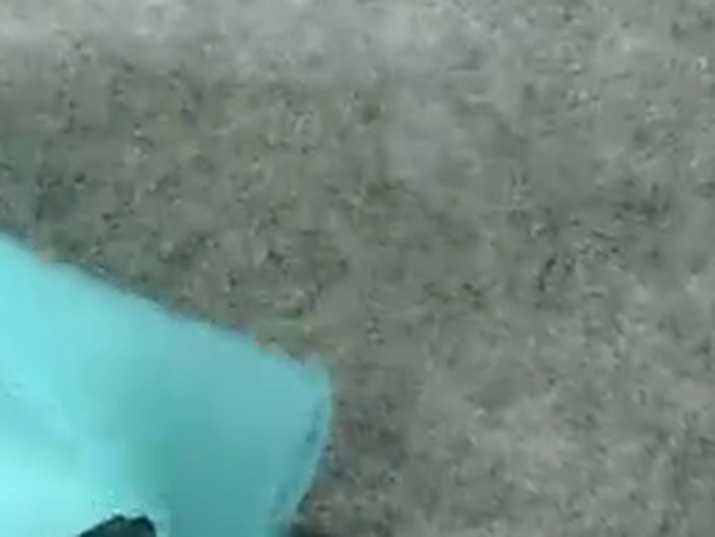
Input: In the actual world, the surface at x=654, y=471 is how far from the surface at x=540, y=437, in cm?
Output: It comes to 2cm.
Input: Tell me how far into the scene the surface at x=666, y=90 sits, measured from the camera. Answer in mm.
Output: I'd estimate 186mm.
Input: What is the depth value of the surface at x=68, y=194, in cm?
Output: About 17cm from the camera.
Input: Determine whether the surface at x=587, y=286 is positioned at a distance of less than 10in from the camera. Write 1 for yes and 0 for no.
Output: 1
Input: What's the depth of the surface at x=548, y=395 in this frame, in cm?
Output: I'd say 19cm.
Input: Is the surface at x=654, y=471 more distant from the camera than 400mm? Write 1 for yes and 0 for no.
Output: 0
